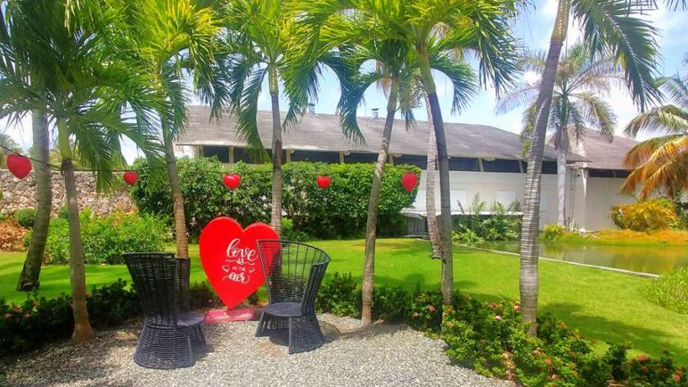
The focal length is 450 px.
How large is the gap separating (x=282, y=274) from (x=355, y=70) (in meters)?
3.54

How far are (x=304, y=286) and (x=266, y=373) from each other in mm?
1718

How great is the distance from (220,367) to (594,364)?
3.46 meters

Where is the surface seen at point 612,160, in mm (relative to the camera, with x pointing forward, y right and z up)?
(27687, 15261, 1804)

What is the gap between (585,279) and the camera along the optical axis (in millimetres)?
10253

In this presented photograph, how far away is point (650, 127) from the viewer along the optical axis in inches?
968

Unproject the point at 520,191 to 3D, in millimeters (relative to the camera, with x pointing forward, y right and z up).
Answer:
(24334, 8954, 74)

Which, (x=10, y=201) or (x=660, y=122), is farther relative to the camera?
(x=660, y=122)

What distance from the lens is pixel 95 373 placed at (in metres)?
4.31

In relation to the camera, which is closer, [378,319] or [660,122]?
[378,319]

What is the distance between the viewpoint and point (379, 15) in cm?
526

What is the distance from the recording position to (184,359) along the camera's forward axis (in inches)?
182

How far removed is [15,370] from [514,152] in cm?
2436

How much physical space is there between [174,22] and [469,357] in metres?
5.77

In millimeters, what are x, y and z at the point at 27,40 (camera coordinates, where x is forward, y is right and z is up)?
(4494, -3272, 1579)

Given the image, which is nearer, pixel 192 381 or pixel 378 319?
pixel 192 381

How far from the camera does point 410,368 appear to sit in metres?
4.69

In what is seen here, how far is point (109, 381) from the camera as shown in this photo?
4122 mm

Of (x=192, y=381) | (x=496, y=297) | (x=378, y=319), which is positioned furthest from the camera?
(x=496, y=297)

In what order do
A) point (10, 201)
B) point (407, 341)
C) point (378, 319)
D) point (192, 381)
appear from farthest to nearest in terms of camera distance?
point (10, 201) > point (378, 319) > point (407, 341) > point (192, 381)

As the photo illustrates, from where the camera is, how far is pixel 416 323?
20.1ft

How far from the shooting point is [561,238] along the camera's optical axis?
69.2ft

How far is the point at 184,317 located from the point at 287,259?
1597 mm
